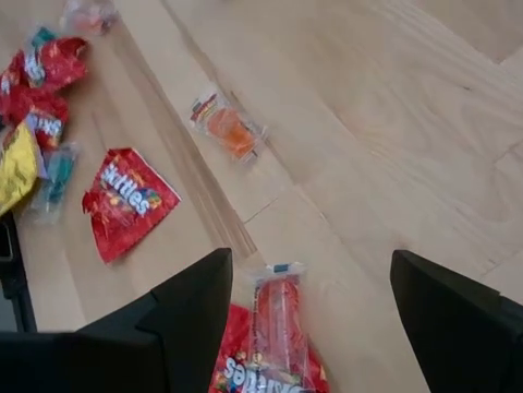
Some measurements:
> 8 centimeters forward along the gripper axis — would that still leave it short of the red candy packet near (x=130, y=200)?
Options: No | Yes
Yes
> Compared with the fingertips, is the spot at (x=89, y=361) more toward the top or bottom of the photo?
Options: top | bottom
bottom
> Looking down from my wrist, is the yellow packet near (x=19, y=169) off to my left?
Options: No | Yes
Yes
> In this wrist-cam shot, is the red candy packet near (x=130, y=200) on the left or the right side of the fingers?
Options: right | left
left
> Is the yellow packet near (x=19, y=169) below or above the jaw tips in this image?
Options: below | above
above
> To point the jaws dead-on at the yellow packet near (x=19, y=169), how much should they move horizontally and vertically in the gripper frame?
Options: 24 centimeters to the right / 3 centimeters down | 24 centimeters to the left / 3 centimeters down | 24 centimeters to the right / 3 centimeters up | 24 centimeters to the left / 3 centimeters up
24 centimeters to the left / 3 centimeters down
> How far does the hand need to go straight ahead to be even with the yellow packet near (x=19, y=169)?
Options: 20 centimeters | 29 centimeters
20 centimeters
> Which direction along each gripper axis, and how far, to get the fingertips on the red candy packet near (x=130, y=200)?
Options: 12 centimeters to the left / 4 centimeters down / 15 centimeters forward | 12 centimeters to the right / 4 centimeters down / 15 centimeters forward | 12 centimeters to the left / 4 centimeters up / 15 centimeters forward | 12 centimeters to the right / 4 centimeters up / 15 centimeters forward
12 centimeters to the left / 4 centimeters down / 15 centimeters forward
